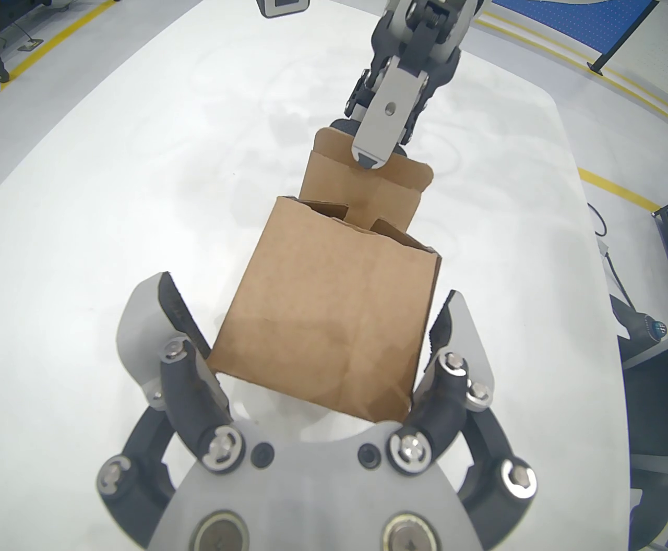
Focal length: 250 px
<question>Compute the depth of the cardboard at x=325, y=320 in camera coordinates.</question>
<answer>About 10.1 cm</answer>
<question>Would the cardboard at x=325, y=320 make it through a 10 cm-wide passage? (Y/N)</question>
<answer>Y</answer>
